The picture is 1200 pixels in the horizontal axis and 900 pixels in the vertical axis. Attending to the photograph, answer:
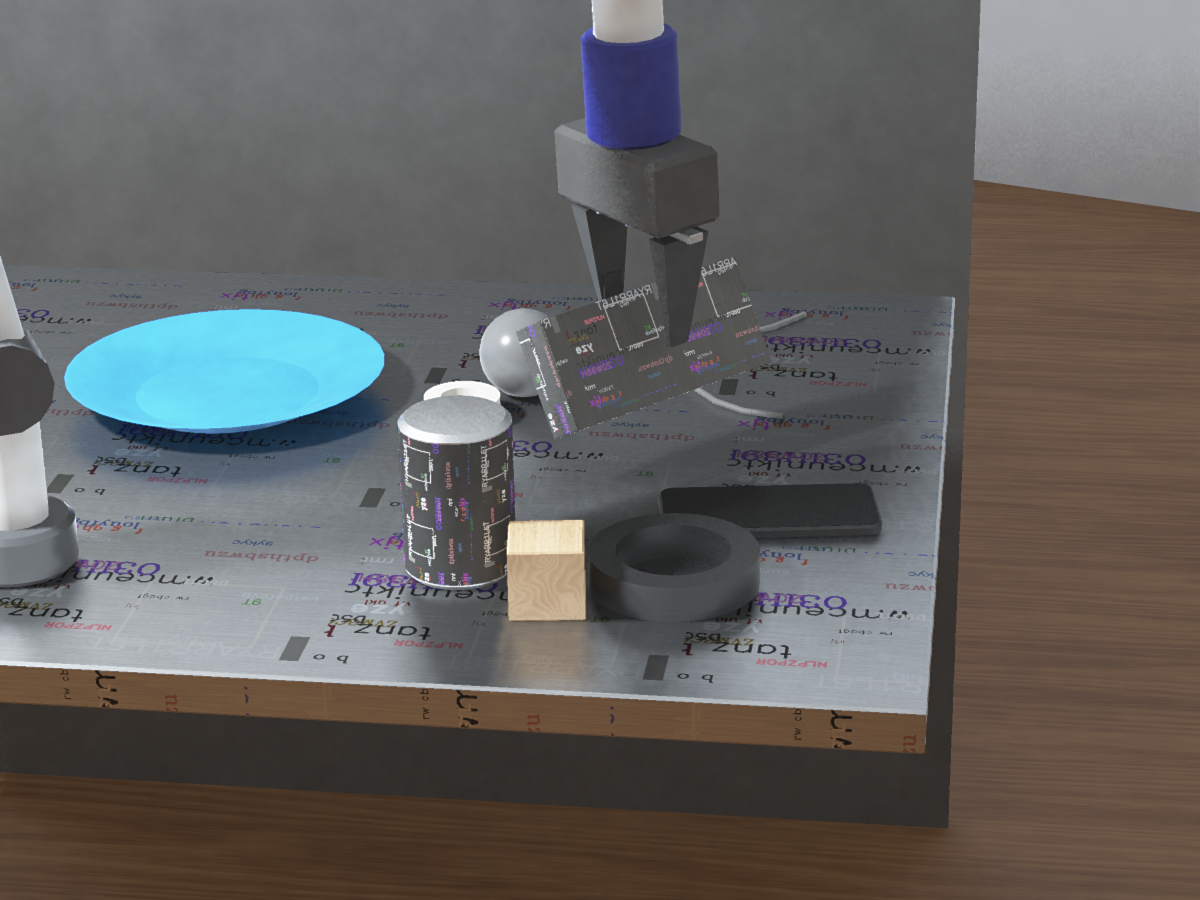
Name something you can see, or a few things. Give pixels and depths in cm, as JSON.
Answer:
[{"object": "plate", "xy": [224, 370], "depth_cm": 215.6}, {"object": "block", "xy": [546, 570], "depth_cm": 175.1}]

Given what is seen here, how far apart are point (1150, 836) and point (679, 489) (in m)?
0.99

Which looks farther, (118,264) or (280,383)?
(118,264)

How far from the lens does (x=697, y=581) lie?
1.76 m

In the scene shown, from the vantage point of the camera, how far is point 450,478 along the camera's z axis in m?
1.77

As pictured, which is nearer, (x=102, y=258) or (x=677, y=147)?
(x=677, y=147)

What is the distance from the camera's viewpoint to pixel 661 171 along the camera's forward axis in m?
1.85

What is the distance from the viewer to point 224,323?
7.242ft

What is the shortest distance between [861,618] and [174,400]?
0.61 metres

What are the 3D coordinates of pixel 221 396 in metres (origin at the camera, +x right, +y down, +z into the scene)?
(-0.287, -0.041, 2.107)

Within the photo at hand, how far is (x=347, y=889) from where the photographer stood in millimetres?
2652

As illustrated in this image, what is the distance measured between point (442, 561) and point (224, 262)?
0.88 metres

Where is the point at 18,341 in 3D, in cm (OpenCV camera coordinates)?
(-37.2, -6.9, 177.7)

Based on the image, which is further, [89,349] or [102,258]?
[102,258]

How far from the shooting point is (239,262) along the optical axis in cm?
259.8

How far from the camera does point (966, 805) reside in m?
2.77

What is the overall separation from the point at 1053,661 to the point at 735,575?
53.36 inches

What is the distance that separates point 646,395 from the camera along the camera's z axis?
6.379 feet
